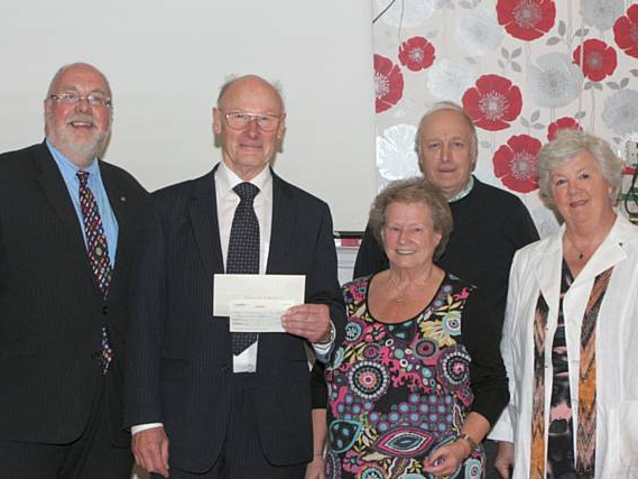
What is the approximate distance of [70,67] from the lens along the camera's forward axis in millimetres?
3156

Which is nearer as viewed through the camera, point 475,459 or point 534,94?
point 475,459

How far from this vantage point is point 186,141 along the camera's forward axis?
4.25 metres

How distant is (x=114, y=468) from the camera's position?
306 centimetres

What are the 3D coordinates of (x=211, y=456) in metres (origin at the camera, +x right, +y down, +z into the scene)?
(-0.32, 0.65, 2.60)

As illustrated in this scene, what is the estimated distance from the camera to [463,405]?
2.78 meters

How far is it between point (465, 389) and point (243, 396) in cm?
71

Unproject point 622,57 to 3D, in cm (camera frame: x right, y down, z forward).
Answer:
(145, -87, 417)

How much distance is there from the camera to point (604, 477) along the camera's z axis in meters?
2.82

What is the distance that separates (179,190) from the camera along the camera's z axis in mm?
2772

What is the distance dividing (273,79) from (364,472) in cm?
215

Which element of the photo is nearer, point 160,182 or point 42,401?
point 42,401

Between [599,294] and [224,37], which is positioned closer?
[599,294]

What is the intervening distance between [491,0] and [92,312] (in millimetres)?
2452

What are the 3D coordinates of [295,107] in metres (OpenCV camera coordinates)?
(-0.12, -0.65, 4.23)

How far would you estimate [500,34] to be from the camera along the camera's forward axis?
4161 millimetres

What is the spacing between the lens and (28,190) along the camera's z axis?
9.45 feet

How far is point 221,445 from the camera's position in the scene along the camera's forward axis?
2.61 meters

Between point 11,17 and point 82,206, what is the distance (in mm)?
1719

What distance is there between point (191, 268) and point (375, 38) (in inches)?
76.8

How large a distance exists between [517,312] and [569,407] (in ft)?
1.29
